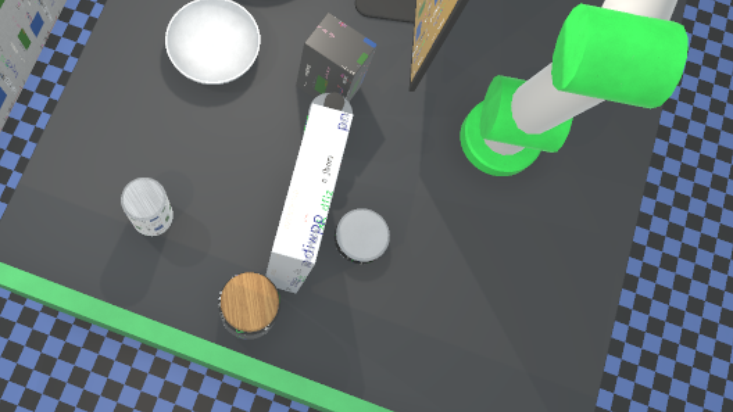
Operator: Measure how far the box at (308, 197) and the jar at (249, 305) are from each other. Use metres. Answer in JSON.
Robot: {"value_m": 0.21}
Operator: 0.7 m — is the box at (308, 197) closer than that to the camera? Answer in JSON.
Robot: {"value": false}
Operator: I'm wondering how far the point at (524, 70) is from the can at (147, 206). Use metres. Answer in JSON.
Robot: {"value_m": 0.70}
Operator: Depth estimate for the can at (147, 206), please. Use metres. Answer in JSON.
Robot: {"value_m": 1.04}
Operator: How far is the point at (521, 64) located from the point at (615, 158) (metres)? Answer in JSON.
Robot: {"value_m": 0.23}
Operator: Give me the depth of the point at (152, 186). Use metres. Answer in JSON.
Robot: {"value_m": 1.05}
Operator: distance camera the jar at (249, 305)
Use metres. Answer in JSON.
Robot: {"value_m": 1.02}
